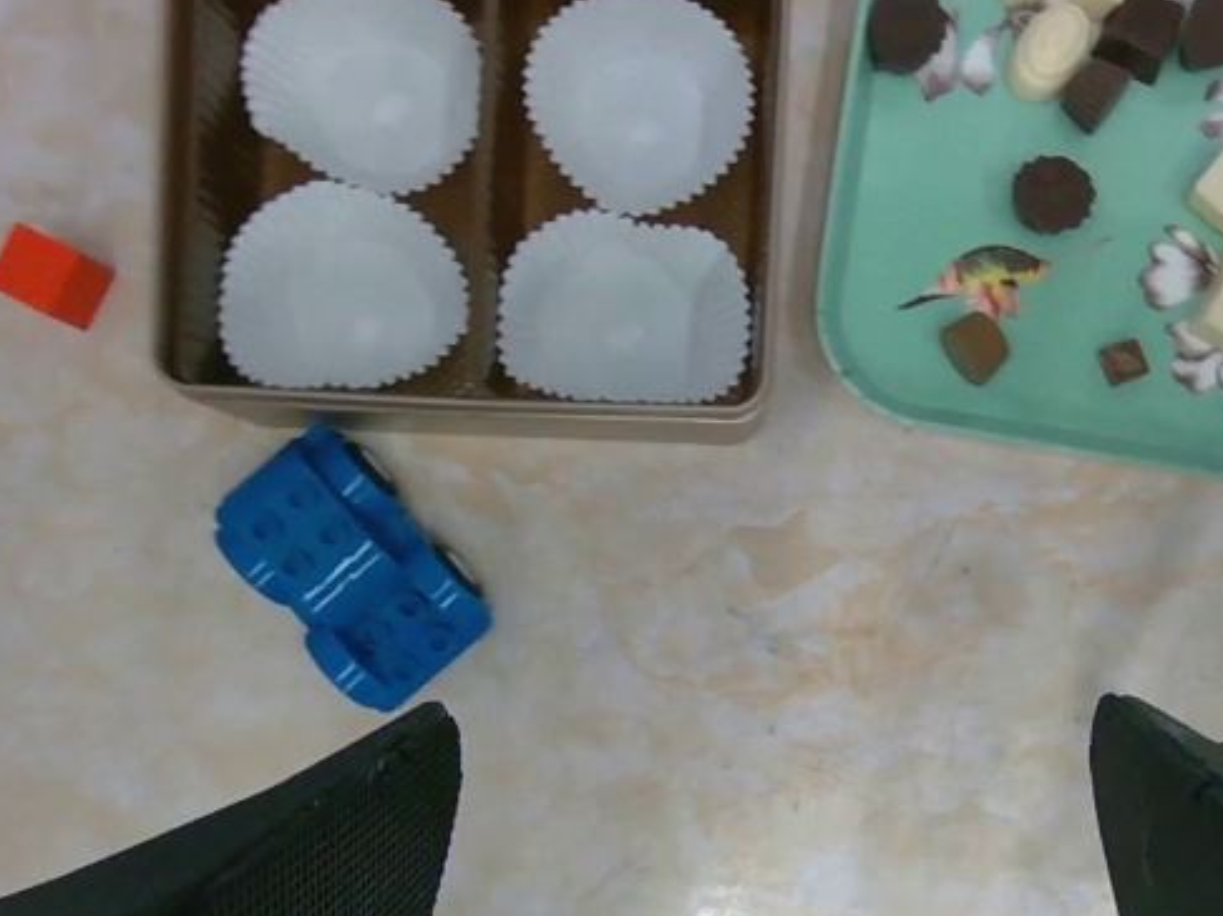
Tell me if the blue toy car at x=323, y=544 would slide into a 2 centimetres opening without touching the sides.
no
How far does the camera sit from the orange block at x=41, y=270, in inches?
14.7
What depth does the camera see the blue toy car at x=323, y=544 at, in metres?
0.362
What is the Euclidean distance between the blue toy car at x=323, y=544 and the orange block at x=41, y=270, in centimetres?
14.1
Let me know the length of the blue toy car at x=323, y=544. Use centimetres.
9.1
